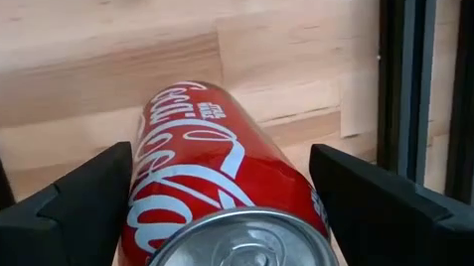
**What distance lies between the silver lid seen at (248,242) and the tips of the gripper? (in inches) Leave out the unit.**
1.2

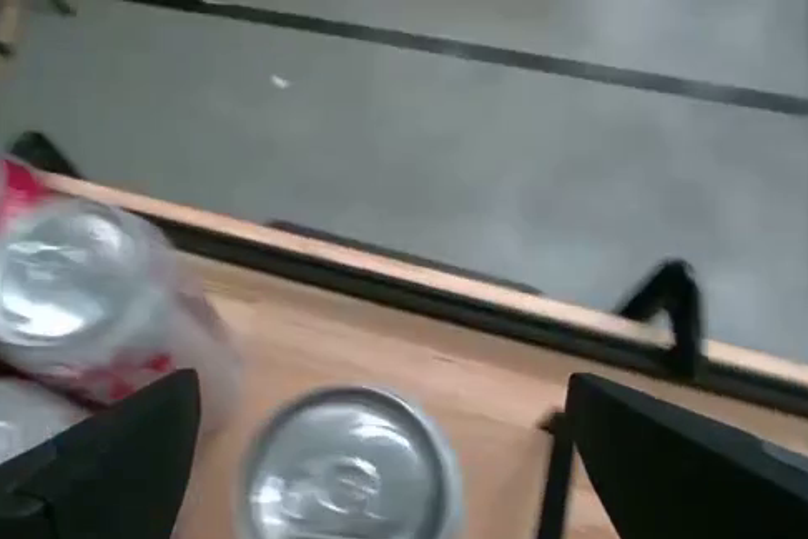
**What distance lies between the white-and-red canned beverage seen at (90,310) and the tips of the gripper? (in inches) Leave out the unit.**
4.1

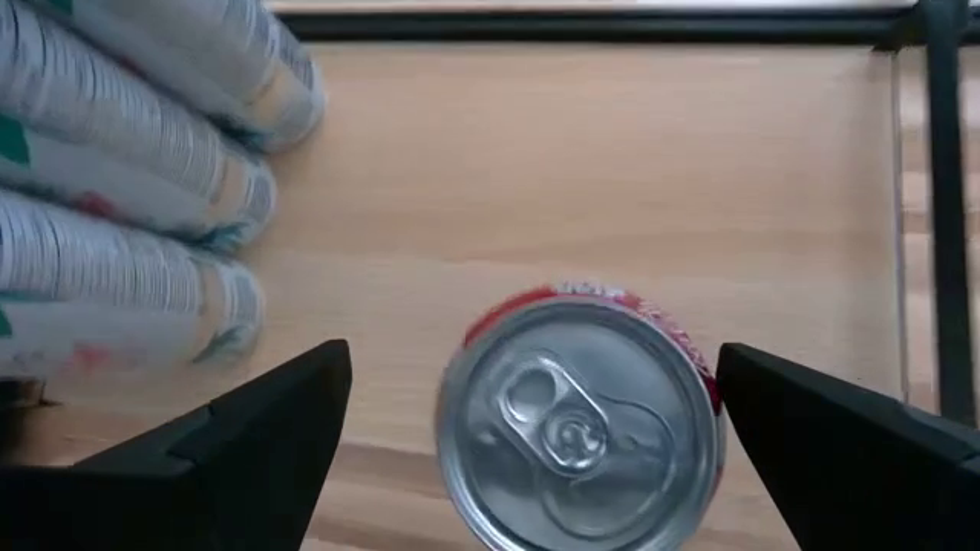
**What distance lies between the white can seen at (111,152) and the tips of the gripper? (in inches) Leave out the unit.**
6.3

